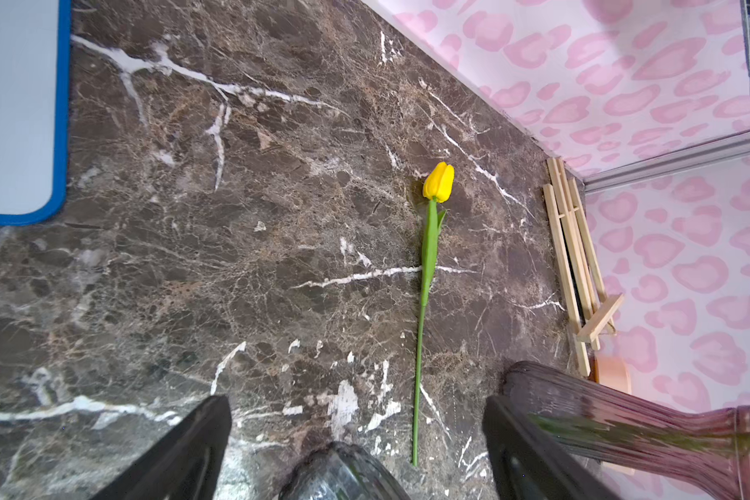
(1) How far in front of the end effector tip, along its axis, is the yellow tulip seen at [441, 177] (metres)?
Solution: About 0.277 metres
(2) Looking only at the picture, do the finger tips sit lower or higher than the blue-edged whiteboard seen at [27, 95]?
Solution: Lower
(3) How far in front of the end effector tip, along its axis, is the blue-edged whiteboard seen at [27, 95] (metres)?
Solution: About 0.133 metres
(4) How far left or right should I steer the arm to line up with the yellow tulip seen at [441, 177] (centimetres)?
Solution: 10.4 centimetres to the right
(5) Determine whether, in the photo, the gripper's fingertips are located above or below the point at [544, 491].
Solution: Above
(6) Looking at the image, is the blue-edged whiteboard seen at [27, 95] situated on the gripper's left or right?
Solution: Left
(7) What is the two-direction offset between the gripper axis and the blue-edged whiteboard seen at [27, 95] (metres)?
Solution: 0.202 metres to the left; 0.090 metres up
